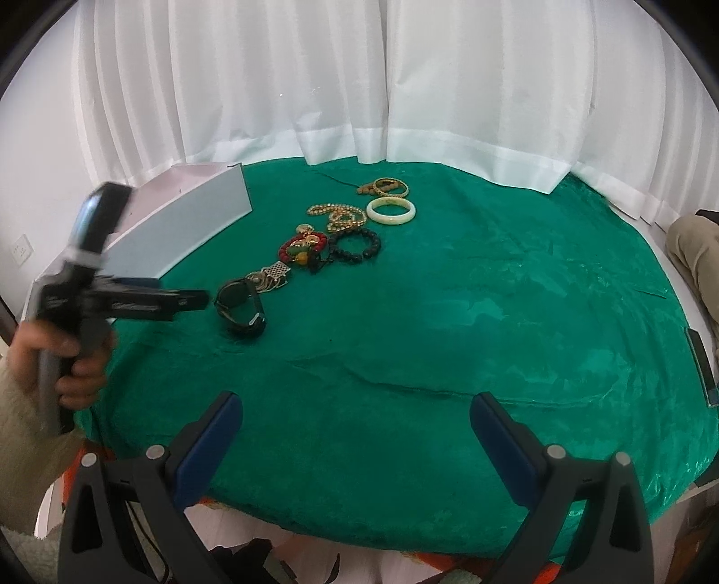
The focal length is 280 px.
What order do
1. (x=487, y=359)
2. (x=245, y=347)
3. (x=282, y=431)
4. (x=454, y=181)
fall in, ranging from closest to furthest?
(x=282, y=431) → (x=487, y=359) → (x=245, y=347) → (x=454, y=181)

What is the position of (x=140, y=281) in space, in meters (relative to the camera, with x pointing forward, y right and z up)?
(0.230, -0.239, 0.028)

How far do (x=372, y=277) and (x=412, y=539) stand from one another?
0.886 ft

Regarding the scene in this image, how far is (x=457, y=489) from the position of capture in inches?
6.33

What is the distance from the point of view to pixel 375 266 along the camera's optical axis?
333 millimetres

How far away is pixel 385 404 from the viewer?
214mm

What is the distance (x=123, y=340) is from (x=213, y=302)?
0.497 feet

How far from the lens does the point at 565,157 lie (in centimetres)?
42.7

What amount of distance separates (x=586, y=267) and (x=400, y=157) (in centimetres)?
47.3

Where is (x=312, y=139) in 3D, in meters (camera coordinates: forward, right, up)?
(0.577, -0.112, 0.410)

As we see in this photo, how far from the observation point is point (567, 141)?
1.312 feet

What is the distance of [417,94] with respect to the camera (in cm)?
46.3

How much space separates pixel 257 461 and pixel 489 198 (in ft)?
1.77

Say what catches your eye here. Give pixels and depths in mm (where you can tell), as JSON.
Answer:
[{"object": "watch", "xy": [240, 306], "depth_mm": 302}, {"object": "phone", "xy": [701, 359]}]

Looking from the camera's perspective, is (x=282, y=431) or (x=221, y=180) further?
(x=221, y=180)

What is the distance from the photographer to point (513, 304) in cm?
27.7

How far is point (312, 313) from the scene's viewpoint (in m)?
0.29
